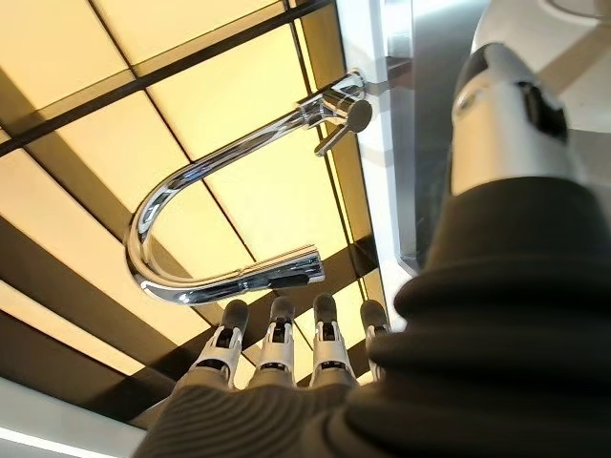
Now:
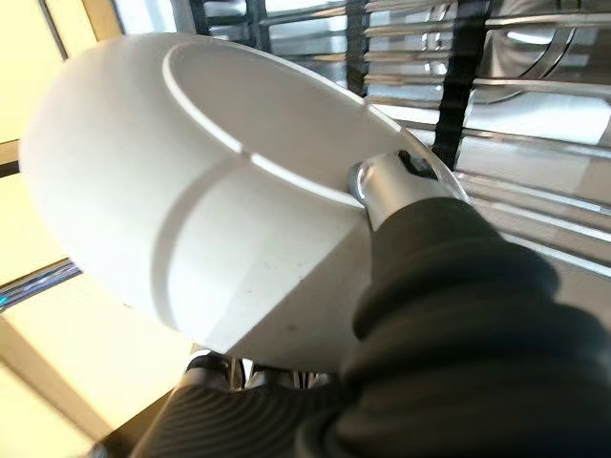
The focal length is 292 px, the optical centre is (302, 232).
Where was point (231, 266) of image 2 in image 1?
out of view
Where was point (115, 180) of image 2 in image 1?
out of view
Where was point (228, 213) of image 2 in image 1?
out of view
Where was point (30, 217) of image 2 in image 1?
[238, 89]
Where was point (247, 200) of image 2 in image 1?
out of view
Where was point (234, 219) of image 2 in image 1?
out of view
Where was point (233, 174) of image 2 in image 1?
out of view
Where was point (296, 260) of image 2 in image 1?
out of view
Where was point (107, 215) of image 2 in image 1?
out of view
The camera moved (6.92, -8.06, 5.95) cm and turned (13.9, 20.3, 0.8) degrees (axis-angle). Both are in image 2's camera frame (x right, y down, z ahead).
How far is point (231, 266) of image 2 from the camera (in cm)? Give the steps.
Same point in image 1: out of view, so can't triangulate
Depth by eye ≈ 8.9 cm
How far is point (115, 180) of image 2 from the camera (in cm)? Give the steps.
Same point in image 1: out of view, so can't triangulate
Depth by eye ≈ 8.7 cm
